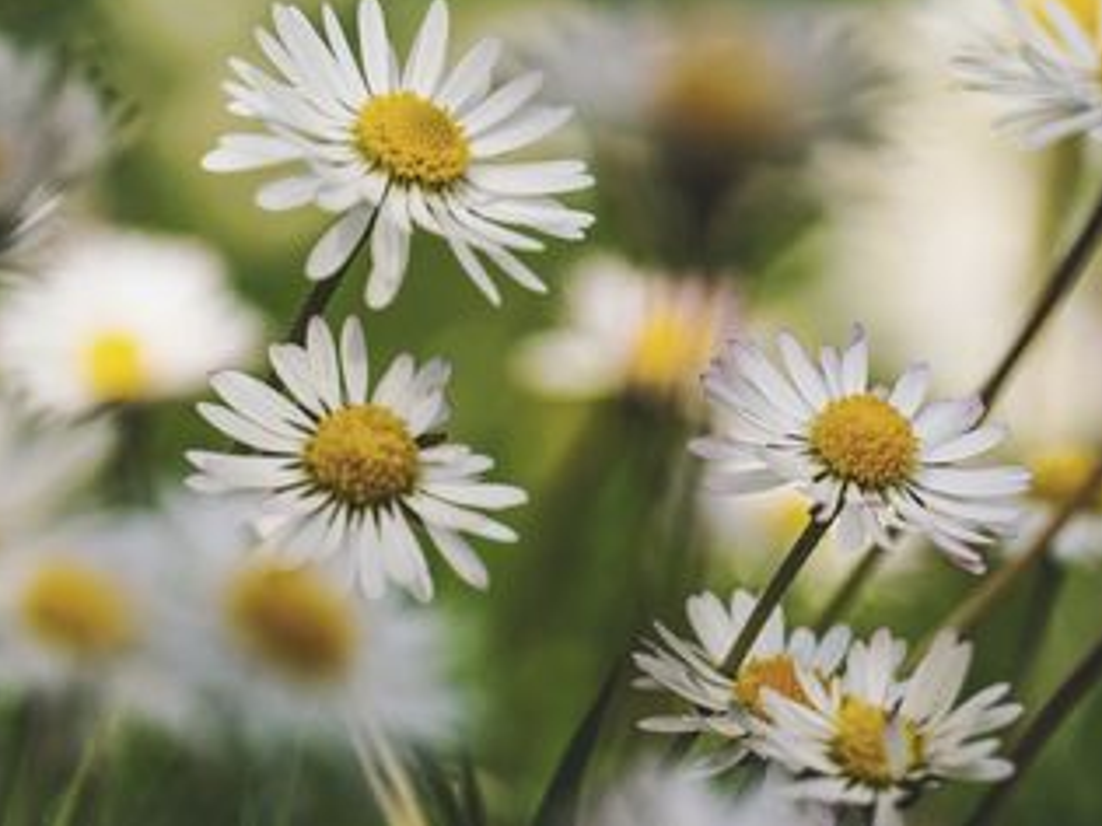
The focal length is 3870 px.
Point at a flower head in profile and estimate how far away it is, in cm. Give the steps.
Location: (400, 148)
Edge pixels: (232, 68), (585, 225)
Size in pixels = sqrt((585 - 232)^2 + (225 - 68)^2) = 386 px
Real size: about 2.2 cm
Distance from the camera = focal length * real size / size in pixels = 3870 * 2.2 / 386 = 22.1 cm
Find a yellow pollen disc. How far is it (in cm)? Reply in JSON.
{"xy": [292, 621], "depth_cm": 20.1}
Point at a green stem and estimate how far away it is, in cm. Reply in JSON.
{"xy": [1068, 701], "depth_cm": 22.6}
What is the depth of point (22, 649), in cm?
19.8
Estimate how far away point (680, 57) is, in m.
0.257
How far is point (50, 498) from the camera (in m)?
0.215
